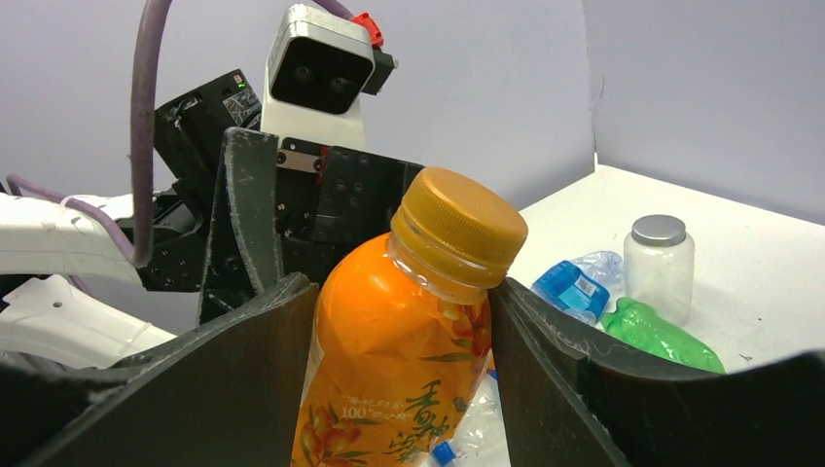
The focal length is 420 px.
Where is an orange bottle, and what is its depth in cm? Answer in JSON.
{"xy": [399, 352], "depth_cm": 12.2}
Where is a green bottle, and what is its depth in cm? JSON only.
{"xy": [634, 325], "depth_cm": 45.7}
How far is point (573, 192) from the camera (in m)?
0.841
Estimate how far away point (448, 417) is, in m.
0.135
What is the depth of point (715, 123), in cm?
65.9
